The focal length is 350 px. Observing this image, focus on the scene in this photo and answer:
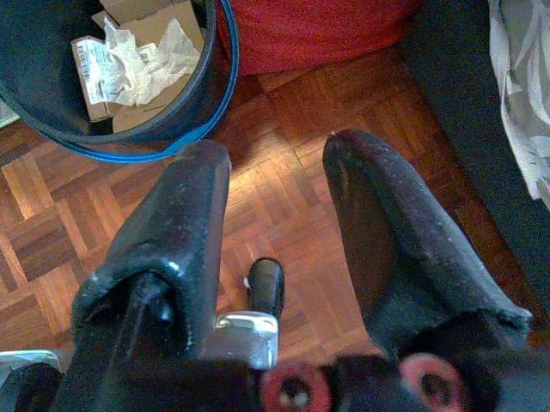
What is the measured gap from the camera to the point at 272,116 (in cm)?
68.1

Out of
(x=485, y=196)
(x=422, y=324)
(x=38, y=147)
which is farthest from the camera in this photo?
(x=38, y=147)

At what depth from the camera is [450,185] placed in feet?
2.150

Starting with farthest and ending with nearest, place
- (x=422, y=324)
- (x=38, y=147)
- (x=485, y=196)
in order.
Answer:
(x=38, y=147) → (x=485, y=196) → (x=422, y=324)

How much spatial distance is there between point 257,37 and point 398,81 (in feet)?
0.951

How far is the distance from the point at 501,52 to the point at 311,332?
0.533 metres

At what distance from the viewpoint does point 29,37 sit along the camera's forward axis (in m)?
0.496

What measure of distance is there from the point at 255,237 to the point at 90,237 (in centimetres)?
33.4

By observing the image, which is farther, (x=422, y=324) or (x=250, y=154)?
(x=250, y=154)

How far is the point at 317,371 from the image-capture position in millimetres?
57

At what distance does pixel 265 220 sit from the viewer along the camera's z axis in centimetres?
67.5

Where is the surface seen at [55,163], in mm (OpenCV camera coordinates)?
(-450, -80, 712)

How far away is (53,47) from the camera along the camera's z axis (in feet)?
1.746

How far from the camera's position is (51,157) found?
714 mm

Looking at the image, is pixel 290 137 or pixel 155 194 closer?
pixel 155 194

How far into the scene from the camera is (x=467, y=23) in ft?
1.436

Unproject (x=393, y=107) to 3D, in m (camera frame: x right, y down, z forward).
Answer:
(0.232, -0.183, 0.667)

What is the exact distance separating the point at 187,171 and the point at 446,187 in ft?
2.233

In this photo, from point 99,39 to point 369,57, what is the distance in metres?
0.490

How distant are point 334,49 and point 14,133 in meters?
0.678

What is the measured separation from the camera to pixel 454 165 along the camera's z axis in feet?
2.154

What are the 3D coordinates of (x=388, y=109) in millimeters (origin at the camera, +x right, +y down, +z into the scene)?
(222, -180, 667)
